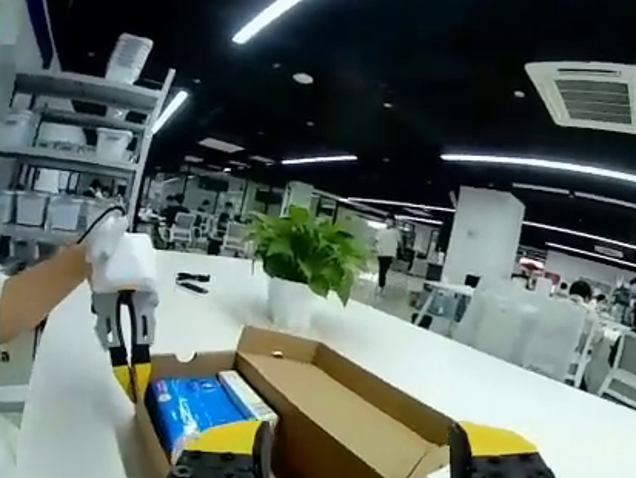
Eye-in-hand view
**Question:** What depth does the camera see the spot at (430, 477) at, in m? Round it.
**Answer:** Close to 0.34 metres.

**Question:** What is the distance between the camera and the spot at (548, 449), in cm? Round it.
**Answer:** Somewhere near 37 centimetres.

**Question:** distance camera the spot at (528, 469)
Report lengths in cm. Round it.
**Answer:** Looks like 6 centimetres.

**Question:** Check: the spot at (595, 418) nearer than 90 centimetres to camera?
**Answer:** yes

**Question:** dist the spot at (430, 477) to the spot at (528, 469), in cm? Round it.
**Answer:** They're about 40 centimetres apart.

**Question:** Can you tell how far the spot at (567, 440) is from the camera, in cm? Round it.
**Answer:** About 39 centimetres from the camera.

